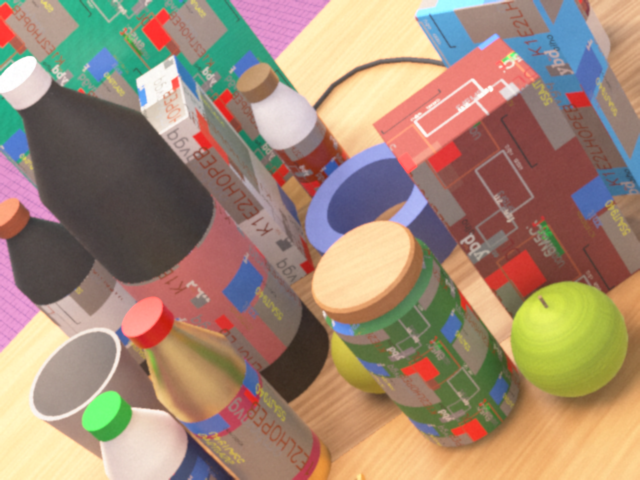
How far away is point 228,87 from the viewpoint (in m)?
1.143

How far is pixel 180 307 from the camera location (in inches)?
37.29

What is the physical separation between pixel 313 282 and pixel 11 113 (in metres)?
0.329

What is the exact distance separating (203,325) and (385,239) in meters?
0.179

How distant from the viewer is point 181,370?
0.863 meters

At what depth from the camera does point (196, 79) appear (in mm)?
1125

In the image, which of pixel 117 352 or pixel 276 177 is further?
pixel 276 177

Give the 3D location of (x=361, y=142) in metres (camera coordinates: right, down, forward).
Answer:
(0.035, -0.083, 1.184)

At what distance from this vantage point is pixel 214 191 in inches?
40.92

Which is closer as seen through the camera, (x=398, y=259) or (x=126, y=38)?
(x=398, y=259)

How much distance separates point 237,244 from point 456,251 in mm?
172

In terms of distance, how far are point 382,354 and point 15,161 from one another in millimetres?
377

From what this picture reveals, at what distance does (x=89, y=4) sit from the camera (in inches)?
41.60

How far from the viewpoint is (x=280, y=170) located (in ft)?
3.924

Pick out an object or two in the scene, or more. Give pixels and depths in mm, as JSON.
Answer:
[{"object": "bottle", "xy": [291, 128], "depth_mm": 1068}]

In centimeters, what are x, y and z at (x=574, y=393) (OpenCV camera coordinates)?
(15.5, 9.4, 85.2)

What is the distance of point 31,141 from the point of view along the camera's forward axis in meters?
0.884

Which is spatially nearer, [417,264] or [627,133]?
[417,264]
